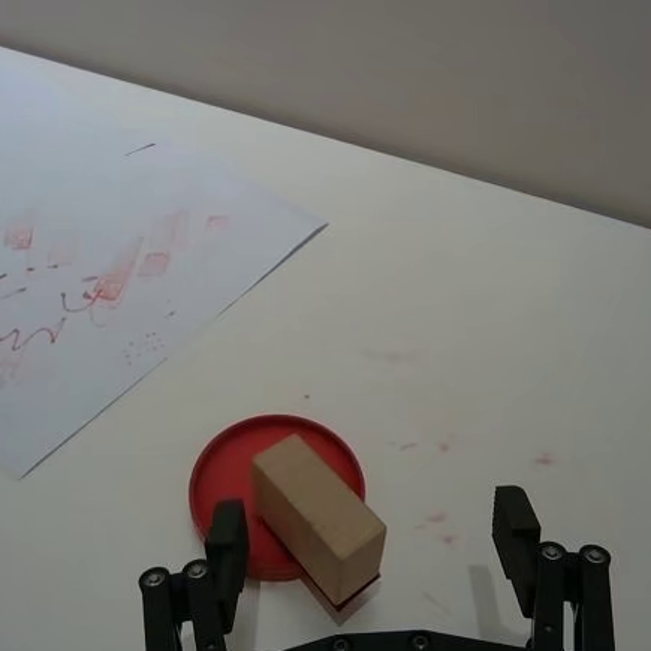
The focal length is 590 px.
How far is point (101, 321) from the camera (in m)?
0.277
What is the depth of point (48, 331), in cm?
26.9
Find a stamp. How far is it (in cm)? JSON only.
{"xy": [315, 521], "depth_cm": 18.0}
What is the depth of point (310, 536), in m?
0.184
